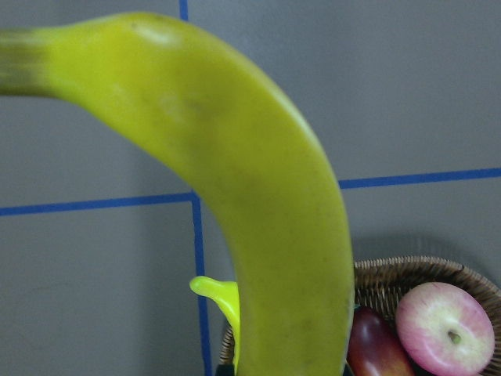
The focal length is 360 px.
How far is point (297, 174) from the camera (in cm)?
8.9
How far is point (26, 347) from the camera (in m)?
0.43
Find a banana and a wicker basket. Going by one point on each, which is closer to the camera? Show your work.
Banana: pixel (160, 80), depth ≈ 8.3 cm
Wicker basket: pixel (383, 280), depth ≈ 38.5 cm
Comparison: 8.3 < 38.5
Closer: banana
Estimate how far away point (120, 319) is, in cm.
42.0
